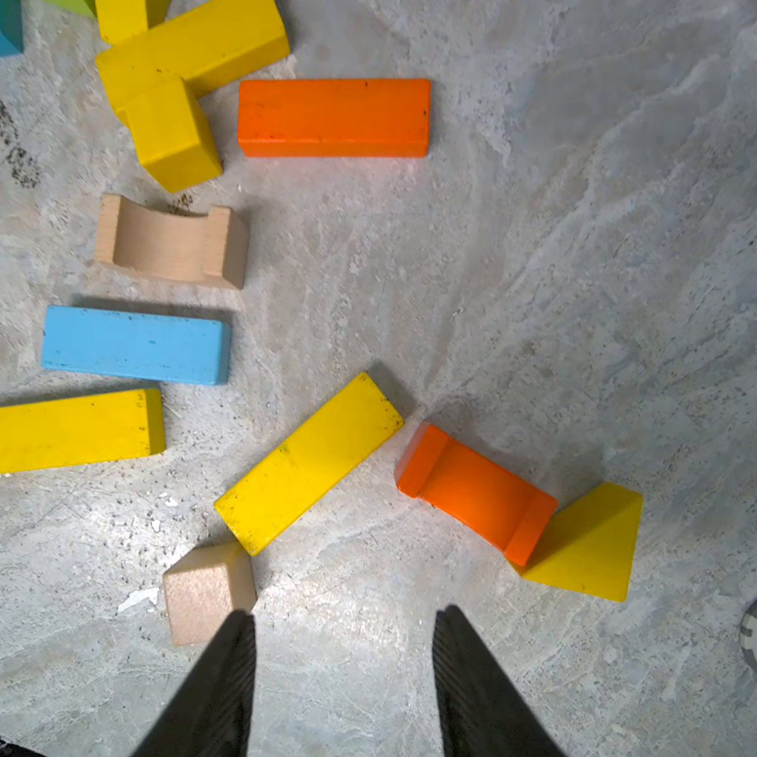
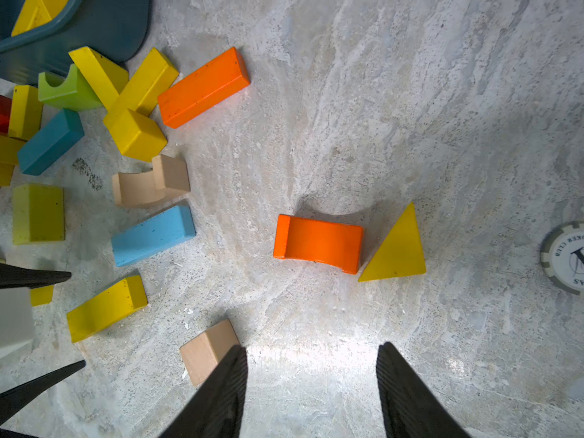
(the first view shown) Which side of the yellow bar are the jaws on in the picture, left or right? Right
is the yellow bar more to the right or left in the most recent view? Left
